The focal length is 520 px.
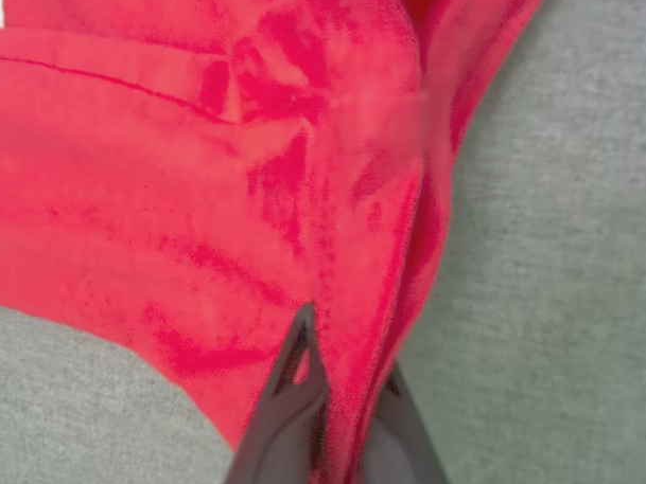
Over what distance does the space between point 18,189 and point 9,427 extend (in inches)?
2.88

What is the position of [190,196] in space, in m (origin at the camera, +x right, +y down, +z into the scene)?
(-0.032, -0.011, 0.126)

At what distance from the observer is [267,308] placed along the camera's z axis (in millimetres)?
122

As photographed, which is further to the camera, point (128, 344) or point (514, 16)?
point (128, 344)

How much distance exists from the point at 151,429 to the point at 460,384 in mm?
84

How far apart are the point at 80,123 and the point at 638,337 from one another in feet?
0.45

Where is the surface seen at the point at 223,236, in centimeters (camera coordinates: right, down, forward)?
(-2.4, -0.1, 12.5)

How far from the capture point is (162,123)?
0.415 ft

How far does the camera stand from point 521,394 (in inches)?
4.39

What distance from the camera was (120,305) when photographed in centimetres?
13.7

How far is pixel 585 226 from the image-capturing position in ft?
0.36

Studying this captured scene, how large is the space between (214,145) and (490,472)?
0.323ft

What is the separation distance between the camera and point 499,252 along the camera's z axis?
0.369ft

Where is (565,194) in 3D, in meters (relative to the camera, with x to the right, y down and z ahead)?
(0.051, -0.010, 0.110)

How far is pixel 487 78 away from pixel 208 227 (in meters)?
0.07

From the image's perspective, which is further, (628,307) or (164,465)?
(164,465)

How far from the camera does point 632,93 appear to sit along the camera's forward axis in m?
0.11

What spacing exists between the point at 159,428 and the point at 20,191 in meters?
0.07

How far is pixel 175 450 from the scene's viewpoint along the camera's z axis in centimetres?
13.7

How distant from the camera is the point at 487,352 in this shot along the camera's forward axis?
113 millimetres

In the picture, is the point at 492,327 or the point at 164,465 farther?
the point at 164,465
